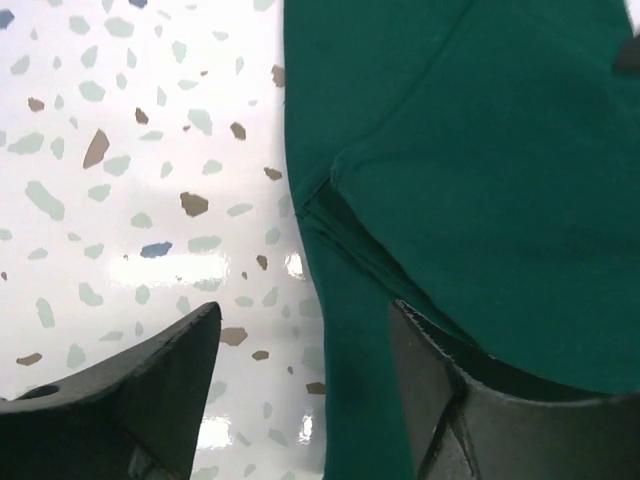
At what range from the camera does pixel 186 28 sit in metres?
0.274

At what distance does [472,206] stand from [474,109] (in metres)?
0.077

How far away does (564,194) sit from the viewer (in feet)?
0.877

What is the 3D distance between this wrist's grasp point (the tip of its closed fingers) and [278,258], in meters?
0.111

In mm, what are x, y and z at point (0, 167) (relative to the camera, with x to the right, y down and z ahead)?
(-209, -49, 247)

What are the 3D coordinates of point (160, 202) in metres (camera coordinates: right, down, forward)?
(-0.108, -0.027, 0.254)

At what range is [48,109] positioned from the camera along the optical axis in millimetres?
256

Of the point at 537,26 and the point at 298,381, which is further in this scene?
the point at 537,26

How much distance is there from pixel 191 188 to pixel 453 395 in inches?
8.77

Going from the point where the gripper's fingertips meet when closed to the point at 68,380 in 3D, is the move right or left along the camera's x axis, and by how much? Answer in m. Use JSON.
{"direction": "left", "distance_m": 0.046}

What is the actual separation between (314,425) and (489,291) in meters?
0.137

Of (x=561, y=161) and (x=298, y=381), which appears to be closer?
(x=298, y=381)

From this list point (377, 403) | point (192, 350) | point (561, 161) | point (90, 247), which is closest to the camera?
point (192, 350)

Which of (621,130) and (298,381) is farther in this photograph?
(621,130)

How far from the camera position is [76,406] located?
0.061m

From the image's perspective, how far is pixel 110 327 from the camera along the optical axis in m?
0.239

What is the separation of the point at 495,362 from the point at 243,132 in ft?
0.743

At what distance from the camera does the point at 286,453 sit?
0.782 feet

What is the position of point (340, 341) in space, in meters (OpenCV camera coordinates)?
(0.008, 0.057, 0.226)

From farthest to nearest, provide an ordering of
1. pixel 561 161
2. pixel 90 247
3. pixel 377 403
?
pixel 561 161 → pixel 90 247 → pixel 377 403

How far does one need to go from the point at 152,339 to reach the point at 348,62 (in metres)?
0.239

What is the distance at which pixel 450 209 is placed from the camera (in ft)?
0.835

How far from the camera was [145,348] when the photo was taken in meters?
0.098

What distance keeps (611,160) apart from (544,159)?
5.2 centimetres

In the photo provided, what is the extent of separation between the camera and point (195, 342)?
117mm

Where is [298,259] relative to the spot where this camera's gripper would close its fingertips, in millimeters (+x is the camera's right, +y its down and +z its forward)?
(-10, -14, 109)

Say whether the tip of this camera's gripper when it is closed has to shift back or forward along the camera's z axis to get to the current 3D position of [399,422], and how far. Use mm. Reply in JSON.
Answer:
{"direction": "forward", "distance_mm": 64}
